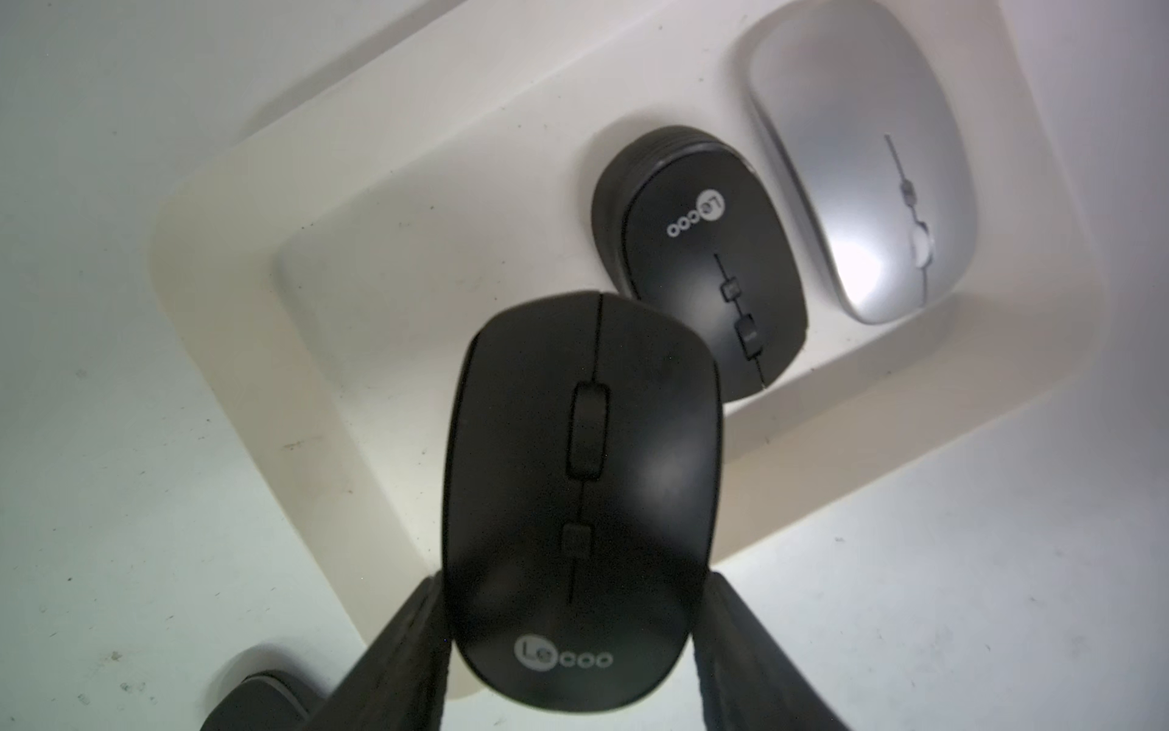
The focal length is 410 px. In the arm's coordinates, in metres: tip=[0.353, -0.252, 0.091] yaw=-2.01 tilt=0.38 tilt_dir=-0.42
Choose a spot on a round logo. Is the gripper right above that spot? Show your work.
Round logo: at (537, 656)
Going straight down, the gripper lands at: (579, 592)
Gap right in the image: about -0.008 m
Gap up in the image: about -0.008 m
Image right, in the arm's axes = (cos(yaw), sin(yaw)) = (cos(-2.01), sin(-2.01)) = (-0.425, -0.905)
Image up, in the arm's axes = (-sin(yaw), cos(yaw)) = (0.905, -0.425)
Move = gap right * image right + gap up * image up = -0.008 * (-0.425, -0.905) + (-0.008) * (0.905, -0.425) = (-0.004, 0.011) m
Goal = tip + move = (0.353, -0.252) + (-0.004, 0.011) = (0.349, -0.241) m
Length of the move = sqrt((-0.004)^2 + 0.011^2) = 0.012 m
Lined up (within 0.02 m)? 0.012 < 0.02, so yes
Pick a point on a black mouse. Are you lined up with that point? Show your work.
Black mouse: at (586, 422)
Going straight down, the gripper lands at: (579, 592)
Gap right in the image: about 0.002 m
Gap up in the image: about 0.038 m
Image right, in the arm's axes = (cos(yaw), sin(yaw)) = (cos(-2.01), sin(-2.01)) = (-0.425, -0.905)
Image up, in the arm's axes = (-sin(yaw), cos(yaw)) = (0.905, -0.425)
Move = gap right * image right + gap up * image up = 0.002 * (-0.425, -0.905) + 0.038 * (0.905, -0.425) = (0.034, -0.018) m
Goal = tip + move = (0.353, -0.252) + (0.034, -0.018) = (0.387, -0.270) m
Length of the move = sqrt(0.034^2 + (-0.018)^2) = 0.038 m
Lined up (within 0.02 m)? 0.038 >= 0.02, so no
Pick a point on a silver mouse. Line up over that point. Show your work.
Silver mouse: at (846, 89)
Going straight down, the gripper lands at: (579, 592)
Gap right in the image: about 0.099 m
Gap up in the image: about 0.138 m
Image right, in the arm's axes = (cos(yaw), sin(yaw)) = (cos(-2.01), sin(-2.01)) = (-0.425, -0.905)
Image up, in the arm's axes = (-sin(yaw), cos(yaw)) = (0.905, -0.425)
Move = gap right * image right + gap up * image up = 0.099 * (-0.425, -0.905) + 0.138 * (0.905, -0.425) = (0.083, -0.148) m
Goal = tip + move = (0.353, -0.252) + (0.083, -0.148) = (0.436, -0.400) m
Length of the move = sqrt(0.083^2 + (-0.148)^2) = 0.170 m
Already lined up (within 0.02 m)? 0.170 >= 0.02, so no
